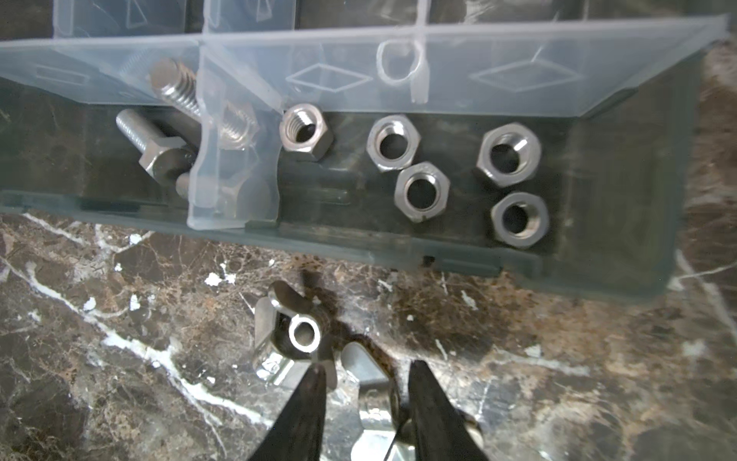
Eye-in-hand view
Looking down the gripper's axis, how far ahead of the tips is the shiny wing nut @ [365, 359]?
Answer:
Approximately 2.7cm.
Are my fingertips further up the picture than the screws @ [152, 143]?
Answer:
No.
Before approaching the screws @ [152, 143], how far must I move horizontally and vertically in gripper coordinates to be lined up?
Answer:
Left by 11.1cm / up by 6.4cm.
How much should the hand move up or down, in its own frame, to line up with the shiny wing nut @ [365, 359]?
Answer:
Down by 2.6cm.
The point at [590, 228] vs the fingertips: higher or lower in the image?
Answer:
Higher.
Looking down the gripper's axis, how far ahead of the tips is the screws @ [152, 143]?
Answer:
Approximately 7.8cm.
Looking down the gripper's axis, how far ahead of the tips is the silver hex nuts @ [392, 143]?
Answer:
Approximately 7.1cm.
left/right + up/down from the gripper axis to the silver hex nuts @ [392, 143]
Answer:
Right by 1.4cm / up by 6.5cm.
